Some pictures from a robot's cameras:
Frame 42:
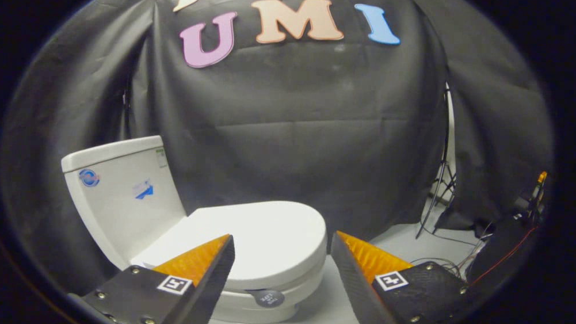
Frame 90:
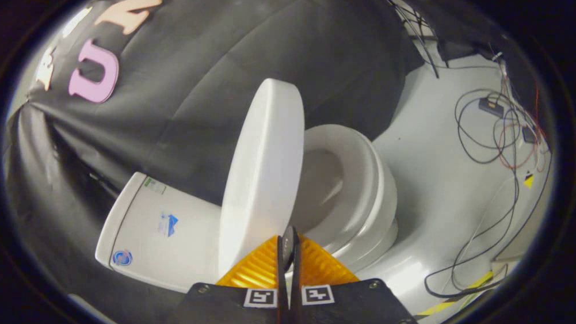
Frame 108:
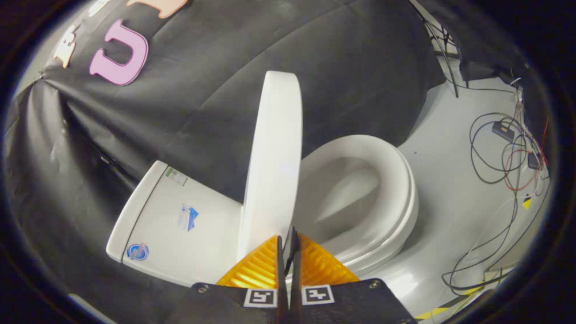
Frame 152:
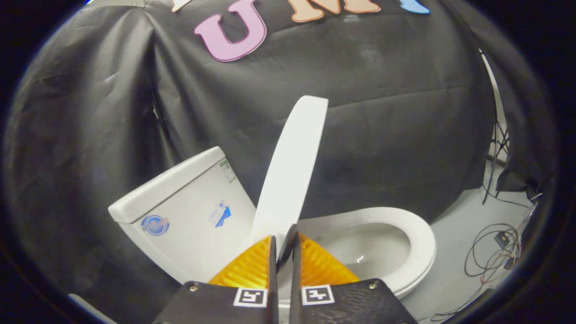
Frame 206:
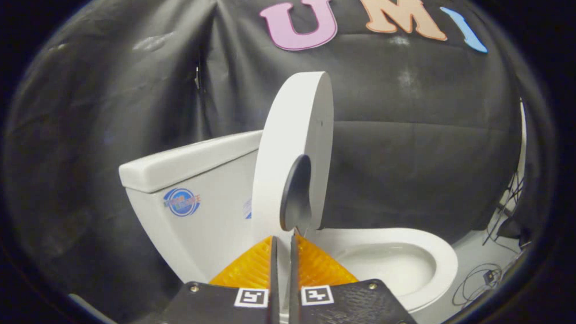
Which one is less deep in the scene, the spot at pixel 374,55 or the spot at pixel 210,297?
The spot at pixel 210,297.
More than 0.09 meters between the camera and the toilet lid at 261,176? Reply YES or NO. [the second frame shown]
YES.
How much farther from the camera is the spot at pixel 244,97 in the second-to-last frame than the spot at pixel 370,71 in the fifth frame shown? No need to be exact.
0.10 meters.
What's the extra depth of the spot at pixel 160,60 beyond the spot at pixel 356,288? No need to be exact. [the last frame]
0.35 meters.
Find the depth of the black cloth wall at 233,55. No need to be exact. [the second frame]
0.44 meters.
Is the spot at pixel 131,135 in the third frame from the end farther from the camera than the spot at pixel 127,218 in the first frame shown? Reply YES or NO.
YES.
